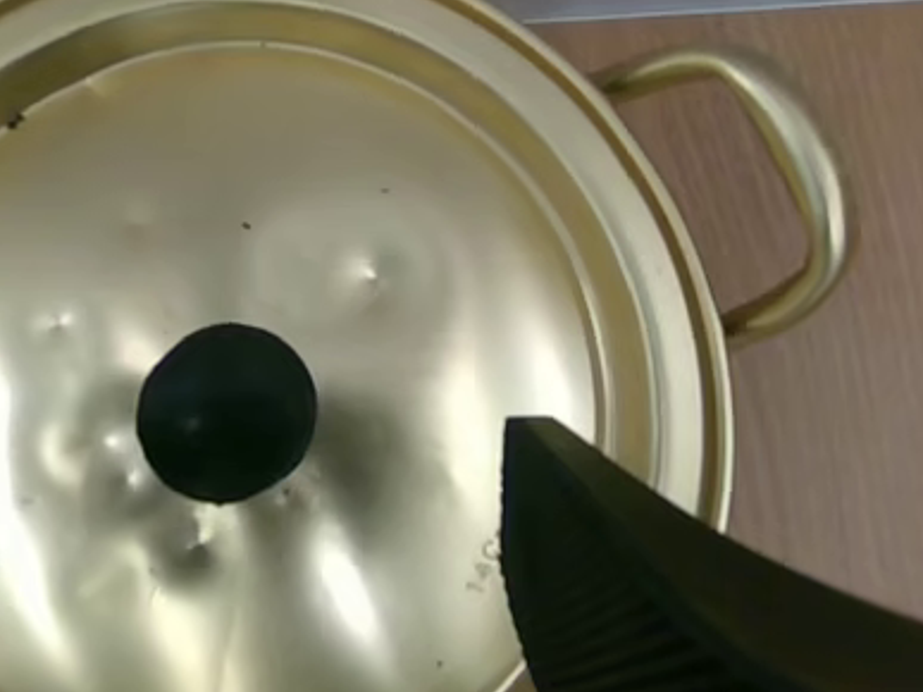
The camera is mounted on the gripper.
the black knob breadth ... 3.1 cm
measured distance the lid at <285, 139> to the black knob at <232, 402> ... 4.8 cm
